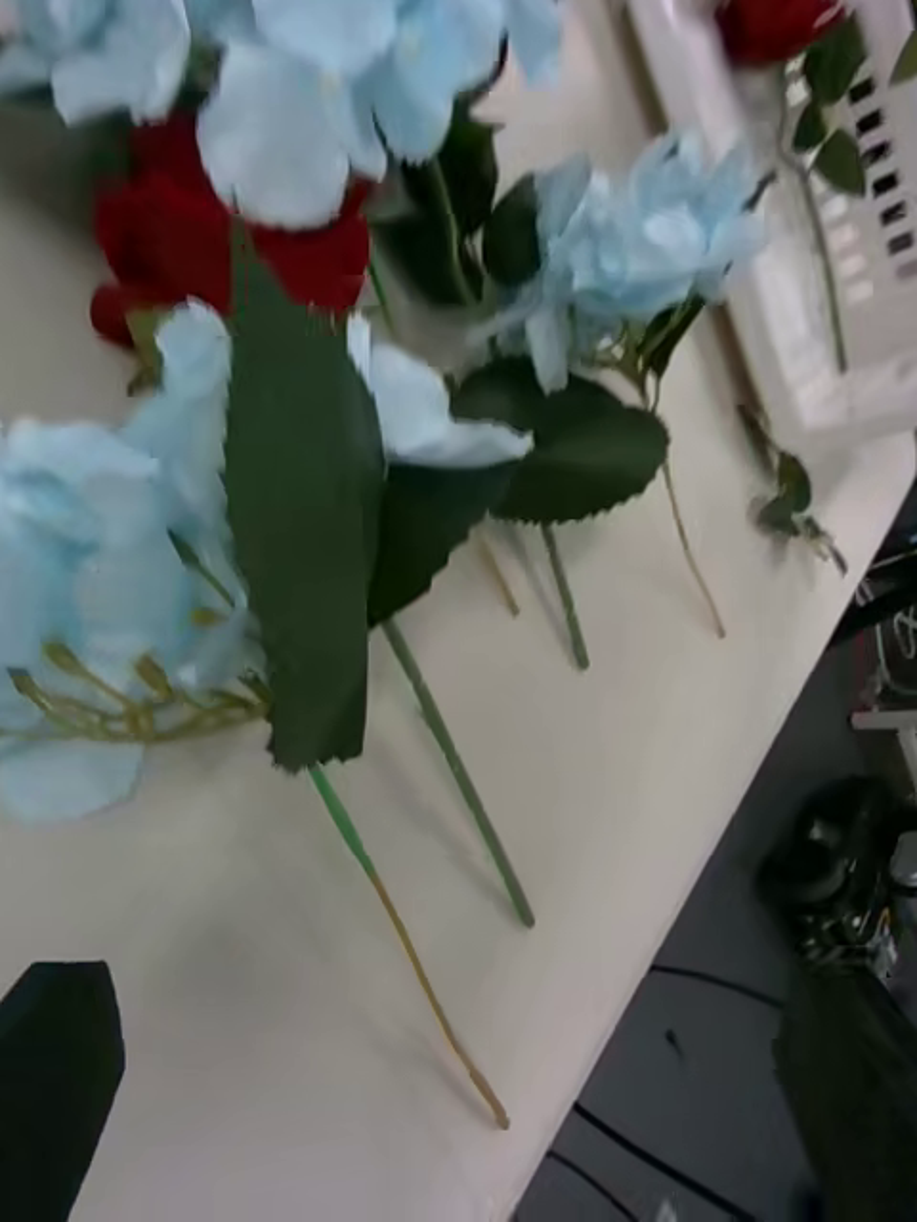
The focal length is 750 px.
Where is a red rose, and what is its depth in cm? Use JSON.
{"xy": [746, 31], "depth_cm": 55.7}
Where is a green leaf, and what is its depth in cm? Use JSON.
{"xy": [583, 447], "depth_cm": 29.9}
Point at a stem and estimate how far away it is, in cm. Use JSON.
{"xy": [325, 791], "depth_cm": 26.3}
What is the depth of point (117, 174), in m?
0.241
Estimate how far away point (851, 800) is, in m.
2.138
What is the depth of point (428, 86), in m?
0.186
